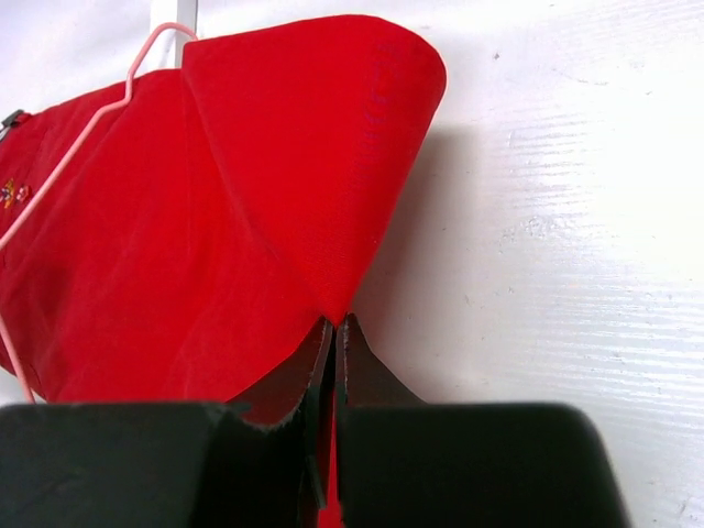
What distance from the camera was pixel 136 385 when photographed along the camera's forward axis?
27.6cm

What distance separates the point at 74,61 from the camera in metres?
0.450

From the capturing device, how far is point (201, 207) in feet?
0.860

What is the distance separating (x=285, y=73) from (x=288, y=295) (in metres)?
0.102

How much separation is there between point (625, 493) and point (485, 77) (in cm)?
19.2

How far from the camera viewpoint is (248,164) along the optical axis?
0.193 m

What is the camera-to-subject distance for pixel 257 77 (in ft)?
0.654

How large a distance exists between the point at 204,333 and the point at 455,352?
141 millimetres

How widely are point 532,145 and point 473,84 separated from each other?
0.046 metres

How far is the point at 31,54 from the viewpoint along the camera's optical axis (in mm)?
510

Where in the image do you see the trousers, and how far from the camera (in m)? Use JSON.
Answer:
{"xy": [298, 198], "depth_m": 0.172}

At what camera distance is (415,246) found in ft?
0.740

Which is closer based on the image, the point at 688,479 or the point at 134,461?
the point at 134,461

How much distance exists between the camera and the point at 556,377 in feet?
0.607

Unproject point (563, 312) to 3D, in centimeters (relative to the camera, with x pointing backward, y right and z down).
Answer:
(-18.6, 9.0, 2.0)

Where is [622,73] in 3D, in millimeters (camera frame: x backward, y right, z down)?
(-181, 113, -82)

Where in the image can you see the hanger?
[76,151]

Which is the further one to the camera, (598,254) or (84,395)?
(84,395)
